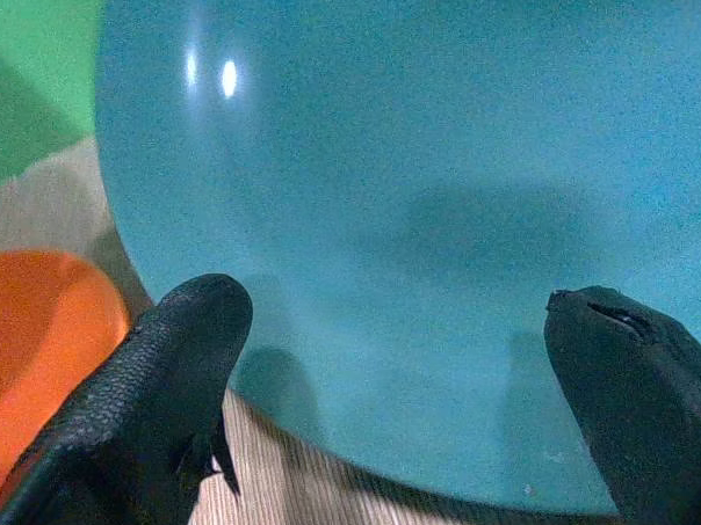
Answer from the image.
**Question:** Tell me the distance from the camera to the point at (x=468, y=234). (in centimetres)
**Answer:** 12.6

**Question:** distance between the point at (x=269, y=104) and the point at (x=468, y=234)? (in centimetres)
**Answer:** 8.1

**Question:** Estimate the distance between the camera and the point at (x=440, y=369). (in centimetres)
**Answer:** 11.4

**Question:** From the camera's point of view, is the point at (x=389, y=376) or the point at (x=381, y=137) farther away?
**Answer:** point at (x=381, y=137)

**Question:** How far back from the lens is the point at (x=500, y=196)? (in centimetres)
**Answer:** 12.6

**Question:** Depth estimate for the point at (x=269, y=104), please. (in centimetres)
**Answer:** 15.9

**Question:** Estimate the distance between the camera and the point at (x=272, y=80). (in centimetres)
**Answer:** 16.0

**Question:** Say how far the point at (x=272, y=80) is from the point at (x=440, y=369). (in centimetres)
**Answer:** 11.0

